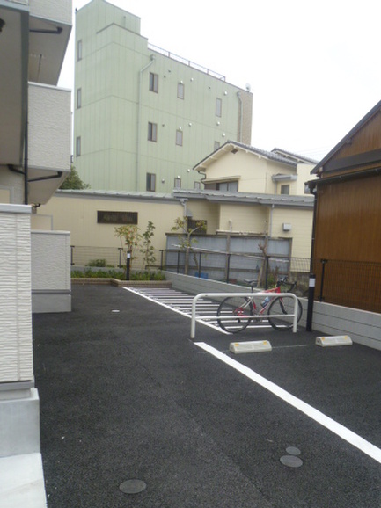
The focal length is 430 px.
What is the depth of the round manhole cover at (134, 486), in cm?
257.9
